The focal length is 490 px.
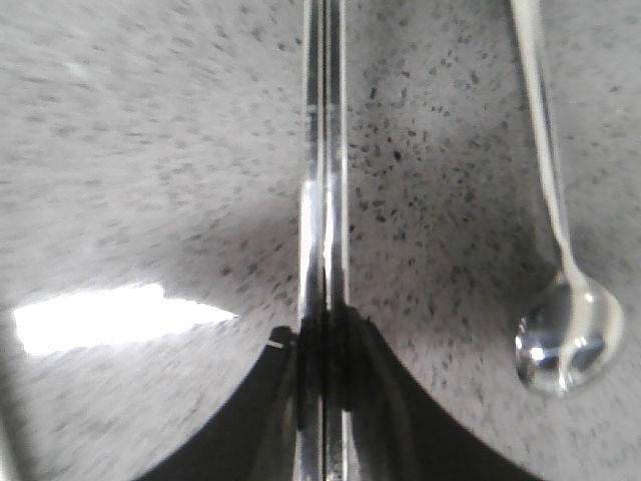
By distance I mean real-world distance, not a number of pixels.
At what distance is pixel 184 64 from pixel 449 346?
0.410ft

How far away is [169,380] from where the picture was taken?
6.49 inches

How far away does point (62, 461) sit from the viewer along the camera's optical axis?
0.17 m

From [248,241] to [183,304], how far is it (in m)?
0.03

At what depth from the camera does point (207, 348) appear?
16.4 cm

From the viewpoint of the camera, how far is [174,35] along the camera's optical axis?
0.15m

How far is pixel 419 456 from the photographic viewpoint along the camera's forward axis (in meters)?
0.07

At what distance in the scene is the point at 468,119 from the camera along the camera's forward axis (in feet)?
0.52

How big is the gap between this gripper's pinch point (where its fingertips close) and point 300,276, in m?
0.04

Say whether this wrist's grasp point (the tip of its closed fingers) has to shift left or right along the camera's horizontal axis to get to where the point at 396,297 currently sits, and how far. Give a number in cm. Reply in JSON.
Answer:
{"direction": "right", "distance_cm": 2.3}

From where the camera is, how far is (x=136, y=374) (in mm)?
164

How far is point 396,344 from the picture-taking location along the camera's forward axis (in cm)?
16.7

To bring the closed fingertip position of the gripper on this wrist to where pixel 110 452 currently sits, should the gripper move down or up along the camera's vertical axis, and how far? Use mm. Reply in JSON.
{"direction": "down", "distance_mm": 43}

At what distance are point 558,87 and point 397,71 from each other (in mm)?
52

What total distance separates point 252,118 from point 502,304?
0.336 feet

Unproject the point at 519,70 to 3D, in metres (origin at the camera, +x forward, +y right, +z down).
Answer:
(0.156, 0.063, -0.050)

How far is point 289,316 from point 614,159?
4.63 inches

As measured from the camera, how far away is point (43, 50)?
0.487 feet

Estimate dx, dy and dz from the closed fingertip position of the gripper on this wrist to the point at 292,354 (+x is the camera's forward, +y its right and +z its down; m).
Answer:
(-0.019, -0.008, -0.007)

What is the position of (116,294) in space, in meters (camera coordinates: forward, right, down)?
(0.160, -0.065, 0.021)

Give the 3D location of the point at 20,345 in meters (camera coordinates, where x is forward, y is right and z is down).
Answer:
(0.161, -0.096, 0.038)

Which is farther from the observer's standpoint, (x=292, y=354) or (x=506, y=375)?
(x=506, y=375)

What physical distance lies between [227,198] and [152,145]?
28 mm

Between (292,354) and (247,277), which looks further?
(247,277)

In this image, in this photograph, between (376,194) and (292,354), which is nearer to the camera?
(292,354)
